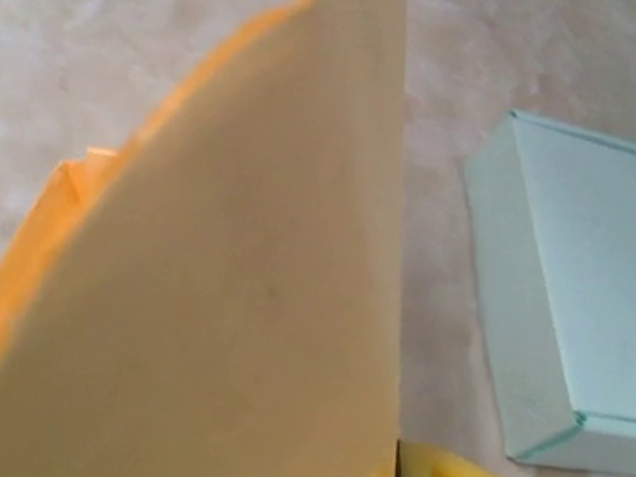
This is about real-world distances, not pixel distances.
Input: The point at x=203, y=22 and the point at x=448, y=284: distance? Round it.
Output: approximately 7in
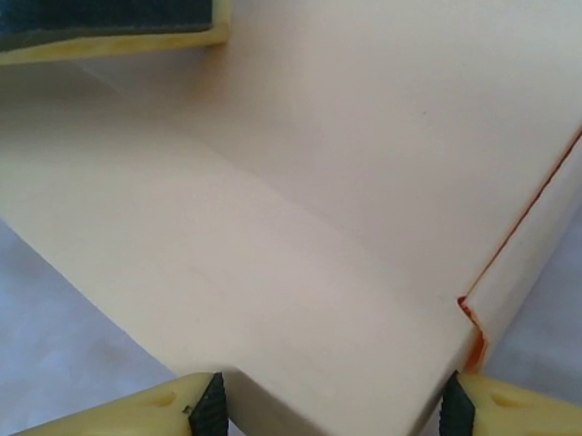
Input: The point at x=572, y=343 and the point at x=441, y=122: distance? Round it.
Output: approximately 2in
